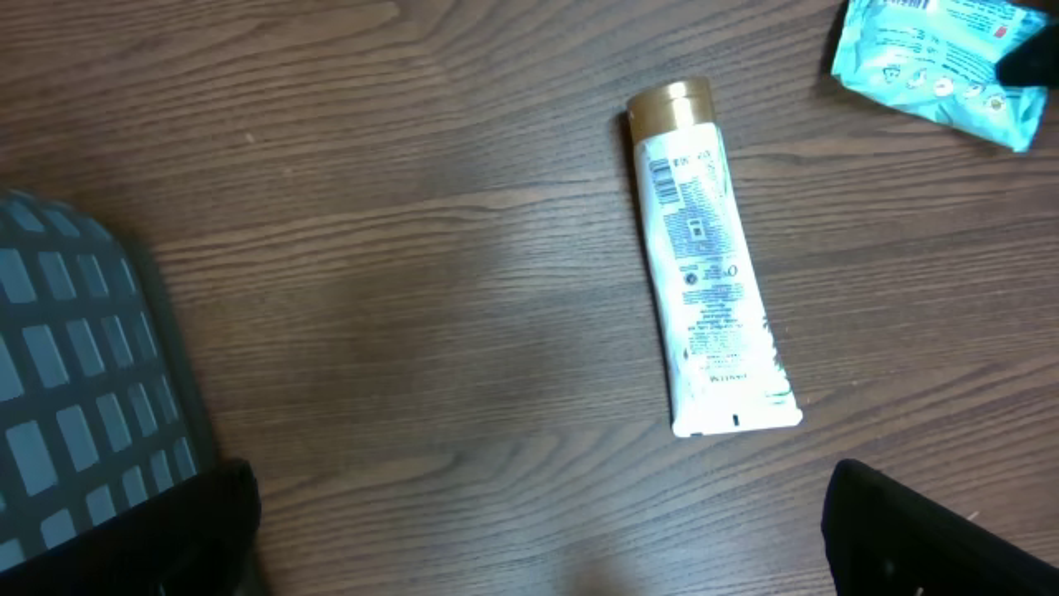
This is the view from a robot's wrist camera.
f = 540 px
Query: Seen from the wrist camera, is moving the gold cap at pixel (670, 106) toward the teal packet a move to the right or to the left?
Result: right
Query: Is the gold cap at pixel (670, 106) narrower than 5 centimetres or not?
Result: yes
